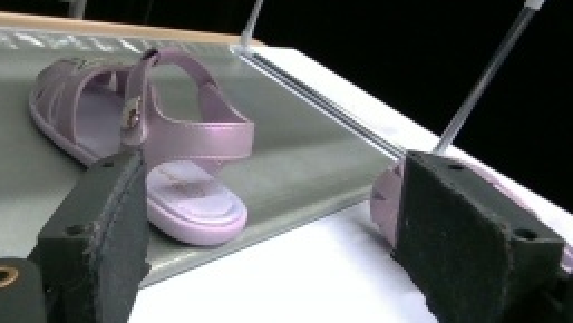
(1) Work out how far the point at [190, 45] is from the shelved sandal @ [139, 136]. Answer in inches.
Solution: about 12 inches
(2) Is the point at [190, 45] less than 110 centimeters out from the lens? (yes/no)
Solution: yes
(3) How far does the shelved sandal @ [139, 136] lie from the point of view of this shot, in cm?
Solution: about 22 centimeters
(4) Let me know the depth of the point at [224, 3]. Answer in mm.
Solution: about 1702 millimeters
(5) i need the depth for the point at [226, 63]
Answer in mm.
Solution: about 505 millimeters
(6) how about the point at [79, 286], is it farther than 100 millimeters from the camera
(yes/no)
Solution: no
